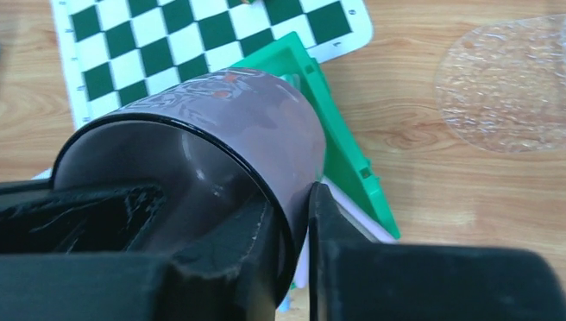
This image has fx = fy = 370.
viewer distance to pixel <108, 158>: 5.7 in
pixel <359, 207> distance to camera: 11.2 in
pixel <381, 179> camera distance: 13.1 in
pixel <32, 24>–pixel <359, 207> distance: 17.5 in
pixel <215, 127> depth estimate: 4.3 in
